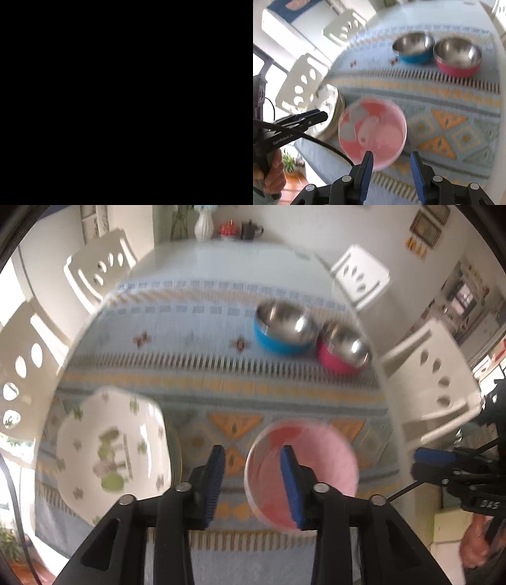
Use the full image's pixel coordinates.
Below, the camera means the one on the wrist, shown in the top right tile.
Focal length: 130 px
Q1. Give the depth of the blue steel bowl @ column 414, row 48 relative to the camera.
A. 59.4 centimeters
B. 33.9 centimeters
A1. B

Q2. I want to know how far point column 464, row 31 is from the blue steel bowl @ column 414, row 48.
A. 97.6 centimeters
B. 23.2 centimeters
C. 47.6 centimeters
A2. B

Q3. Give the 3D distance separating point column 340, row 46 and the pink steel bowl @ column 458, row 56.
A. 72.4 centimeters
B. 34.5 centimeters
A3. A

Q4. Which sits closer to the camera, point column 464, row 31 or the pink steel bowl @ column 458, row 56, in this frame?
A. the pink steel bowl @ column 458, row 56
B. point column 464, row 31
A4. A

Q5. What's the front-to-back distance from point column 327, row 158 to point column 340, row 46, relative to the camera?
A. 22.9 centimeters
B. 41.7 centimeters
C. 12.6 centimeters
A5. B

Q6. the depth at point column 292, row 181?
A. 111.7 centimeters
B. 54.6 centimeters
C. 38.2 centimeters
D. 78.1 centimeters
A6. A

Q7. Tell me how far into the scene point column 484, row 115 sits, measured from the camera.
A. 11.1 centimeters
B. 32.7 centimeters
C. 19.1 centimeters
A7. C

Q8. Is point column 294, row 87 at a shallower depth than point column 357, row 143?
A. Yes
B. No
A8. B

